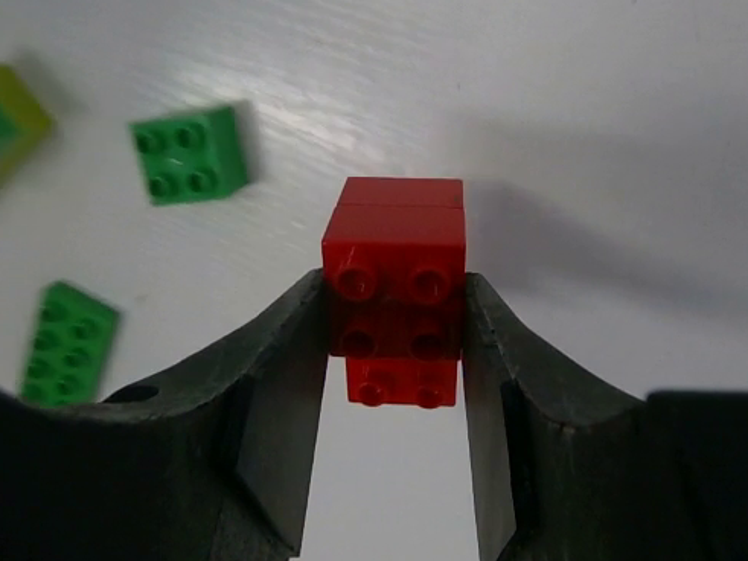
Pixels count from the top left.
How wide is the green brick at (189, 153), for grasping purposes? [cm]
3.5 cm

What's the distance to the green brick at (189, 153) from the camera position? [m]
0.209 m

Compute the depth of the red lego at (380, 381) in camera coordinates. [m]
0.159 m

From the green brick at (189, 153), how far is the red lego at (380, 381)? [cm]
10.8 cm

